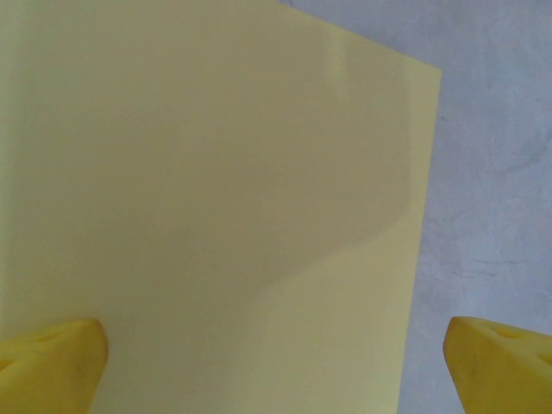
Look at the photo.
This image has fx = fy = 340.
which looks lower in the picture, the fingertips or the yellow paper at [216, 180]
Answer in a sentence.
In the picture, the fingertips appear lower than the yellow paper at [216, 180].

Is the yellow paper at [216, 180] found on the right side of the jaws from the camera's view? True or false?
false

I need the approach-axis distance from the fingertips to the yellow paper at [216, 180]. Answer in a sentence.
The forward offset of the yellow paper at [216, 180] from the gripper's fingertips along the gripper's pointing direction is 3.2 centimeters.

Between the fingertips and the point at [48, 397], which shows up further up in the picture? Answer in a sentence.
The fingertips are further up in the picture.

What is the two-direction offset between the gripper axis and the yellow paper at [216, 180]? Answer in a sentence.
To center the yellow paper at [216, 180] on the tool axis, the gripper moves 1.8 centimeters left and 3.3 centimeters up.

